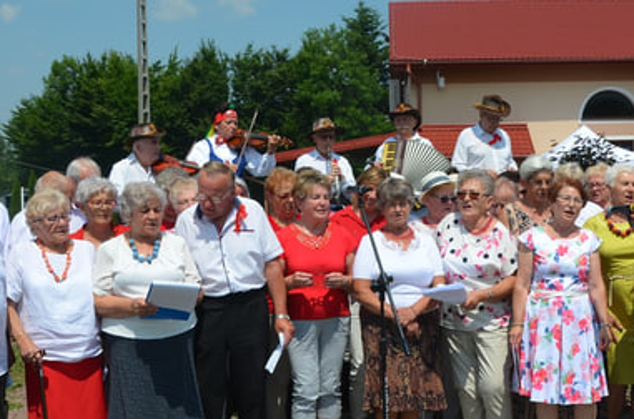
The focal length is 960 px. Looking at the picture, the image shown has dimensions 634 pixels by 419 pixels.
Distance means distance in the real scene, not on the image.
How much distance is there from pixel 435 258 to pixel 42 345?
2.30m

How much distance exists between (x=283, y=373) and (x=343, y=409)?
1078 mm

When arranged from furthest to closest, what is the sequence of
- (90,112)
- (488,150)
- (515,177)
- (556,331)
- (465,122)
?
(90,112) > (465,122) > (488,150) > (515,177) > (556,331)

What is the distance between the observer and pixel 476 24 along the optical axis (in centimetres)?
2884

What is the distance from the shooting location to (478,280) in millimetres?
5807

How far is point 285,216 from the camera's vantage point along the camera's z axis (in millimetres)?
6082

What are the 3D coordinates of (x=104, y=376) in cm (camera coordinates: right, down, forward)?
(-123, 98, 572)

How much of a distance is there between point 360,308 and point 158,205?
142 cm

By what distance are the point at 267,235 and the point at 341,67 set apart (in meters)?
67.0

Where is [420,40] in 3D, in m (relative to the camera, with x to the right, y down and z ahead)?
(3.01, -4.91, 27.74)

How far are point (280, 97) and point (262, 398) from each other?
6660 cm

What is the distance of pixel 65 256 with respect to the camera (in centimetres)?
547

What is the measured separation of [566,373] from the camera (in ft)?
18.4

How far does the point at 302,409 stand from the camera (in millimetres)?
5883

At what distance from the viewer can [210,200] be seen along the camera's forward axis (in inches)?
225

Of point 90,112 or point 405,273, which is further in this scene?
point 90,112

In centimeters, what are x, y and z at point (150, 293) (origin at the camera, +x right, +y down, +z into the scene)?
(-86, 44, 511)

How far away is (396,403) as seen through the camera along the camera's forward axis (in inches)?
226

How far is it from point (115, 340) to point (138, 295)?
11.7 inches

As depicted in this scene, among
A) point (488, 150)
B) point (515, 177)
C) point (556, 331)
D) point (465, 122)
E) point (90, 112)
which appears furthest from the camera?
point (90, 112)

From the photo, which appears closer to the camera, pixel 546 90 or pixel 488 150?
pixel 488 150

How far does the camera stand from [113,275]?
5.43m

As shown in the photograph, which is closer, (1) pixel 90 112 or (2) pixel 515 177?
(2) pixel 515 177
